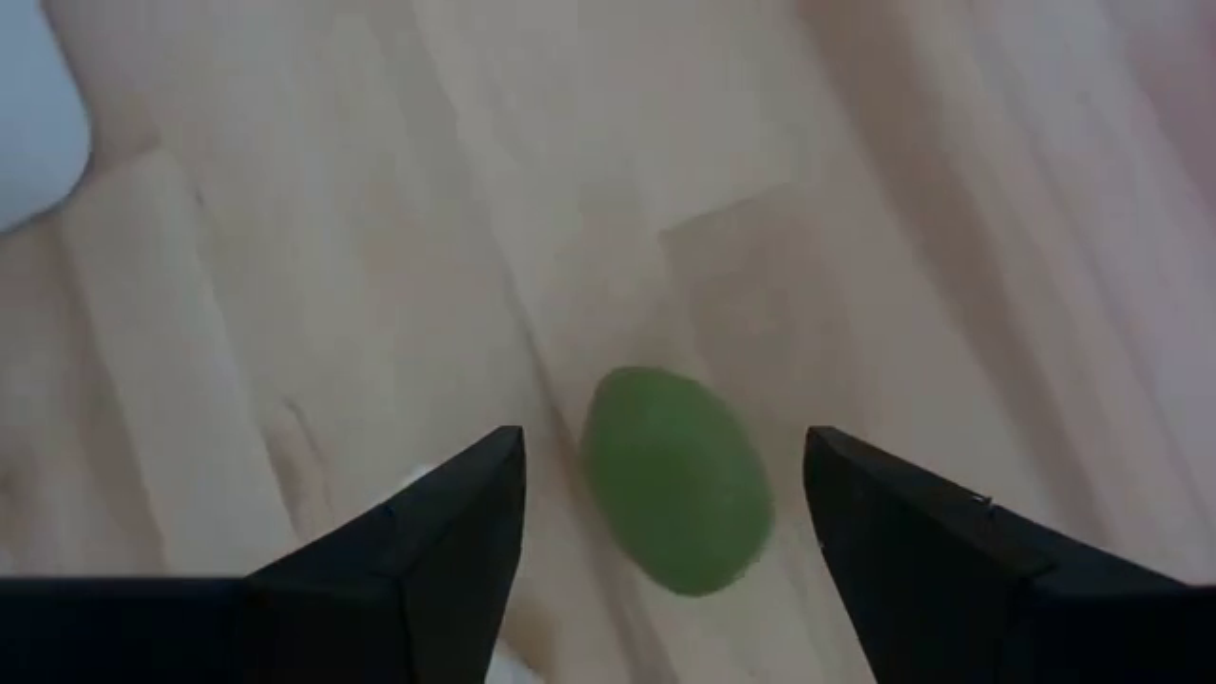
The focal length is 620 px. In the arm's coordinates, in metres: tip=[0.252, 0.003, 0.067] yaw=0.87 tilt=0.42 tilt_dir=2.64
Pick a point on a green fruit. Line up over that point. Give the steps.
Green fruit: pixel (675, 477)
Going straight down, the gripper lands at: (672, 430)
Gap right in the picture ≈ 0.000 m
Gap up in the picture ≈ -0.011 m
Picture right, in the arm's axes = (cos(yaw), sin(yaw)) = (cos(0.87), sin(0.87)) = (0.645, 0.764)
Picture up, in the arm's axes = (-sin(yaw), cos(yaw)) = (-0.764, 0.645)
Move = gap right × picture right + gap up × picture up = 0.000 × (0.645, 0.764) + (-0.011) × (-0.764, 0.645) = (0.008, -0.007) m
Target = tip + move = (0.252, 0.003) + (0.008, -0.007) = (0.260, -0.004) m
Distance to move = √(0.008² + (-0.007)²) = 0.011 m
Lined up before the move (within 0.02 m)? 0.011 < 0.02, so yes
